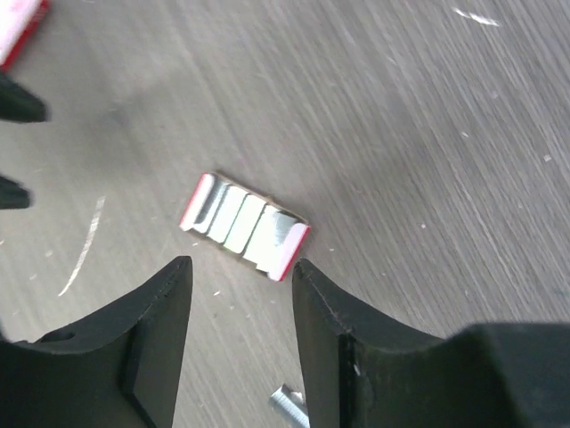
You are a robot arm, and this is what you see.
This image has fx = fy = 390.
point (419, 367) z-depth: 4.6 centimetres
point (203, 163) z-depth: 24.0 centimetres
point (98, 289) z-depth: 25.7 centimetres
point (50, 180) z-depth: 25.5 centimetres
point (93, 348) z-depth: 5.8 centimetres
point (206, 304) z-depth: 24.7 centimetres
